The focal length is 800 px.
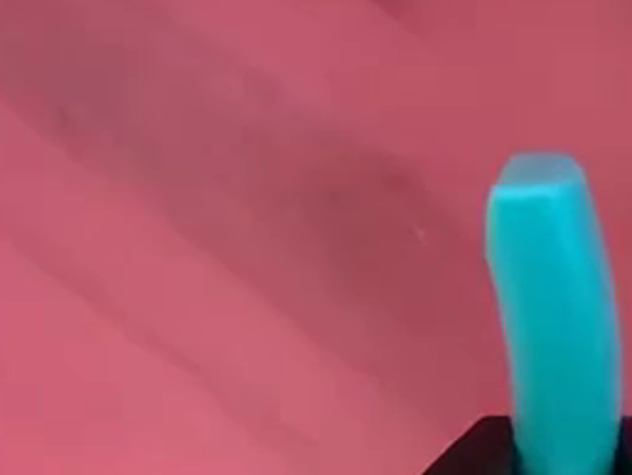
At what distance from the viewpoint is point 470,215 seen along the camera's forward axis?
13.0 centimetres

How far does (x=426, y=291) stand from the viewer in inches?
5.25

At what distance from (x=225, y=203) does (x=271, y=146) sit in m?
0.012

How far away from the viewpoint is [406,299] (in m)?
0.134

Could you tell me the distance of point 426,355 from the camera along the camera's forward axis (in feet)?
0.444

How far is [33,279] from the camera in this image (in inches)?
5.52

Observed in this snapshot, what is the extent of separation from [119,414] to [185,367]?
0.014m

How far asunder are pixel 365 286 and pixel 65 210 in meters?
0.048

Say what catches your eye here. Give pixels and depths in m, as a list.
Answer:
- teal-handled spoon [552, 289]: 0.093 m

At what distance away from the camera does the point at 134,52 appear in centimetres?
13.1

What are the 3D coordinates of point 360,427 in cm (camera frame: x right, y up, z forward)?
(0.8, -3.3, 13.9)

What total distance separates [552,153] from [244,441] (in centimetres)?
7.2

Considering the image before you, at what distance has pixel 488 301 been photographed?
0.132m

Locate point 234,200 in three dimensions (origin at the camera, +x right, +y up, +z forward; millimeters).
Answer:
(-12, 6, 134)

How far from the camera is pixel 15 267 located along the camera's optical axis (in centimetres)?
14.0
